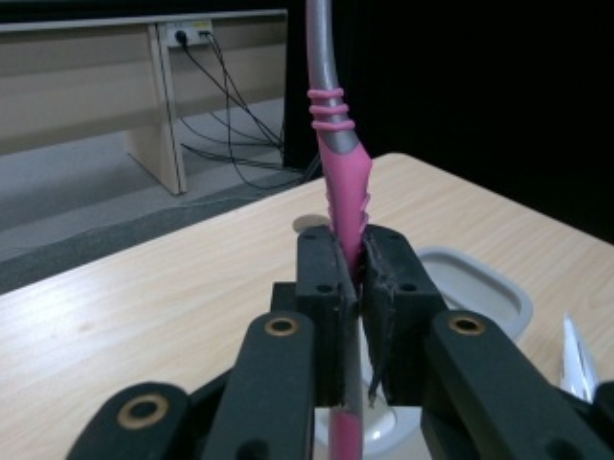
Between the spot at 52,54 and the spot at 20,338, the one lying at greater depth is the spot at 52,54.
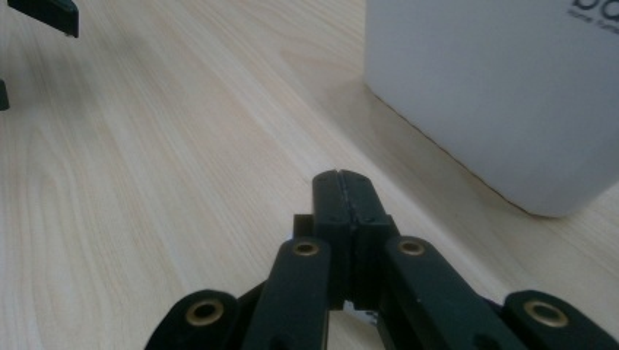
Between the spot at 143,43 and the spot at 100,168, the one lying at greater depth is the spot at 143,43.
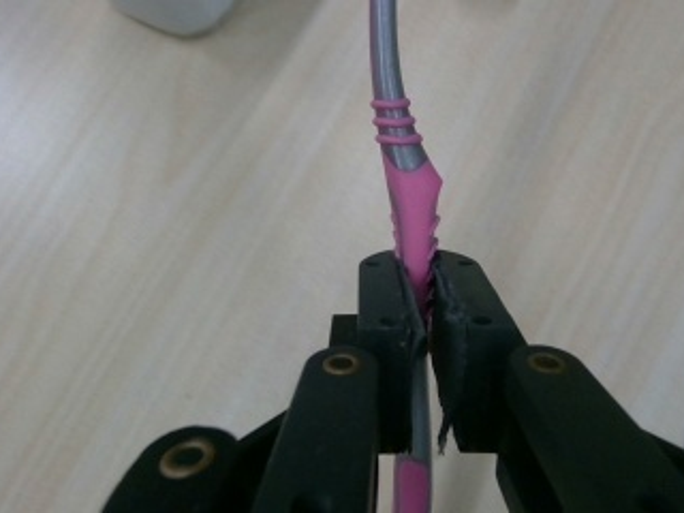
Between the spot at 464,270 and the spot at 492,229, the one lying at greater depth is the spot at 492,229.
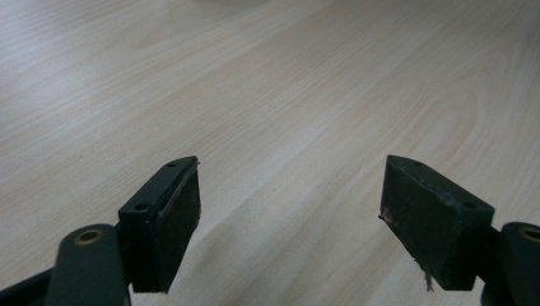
Between the spot at 367,139 and the spot at 311,219, the one lying at greater depth is the spot at 367,139.
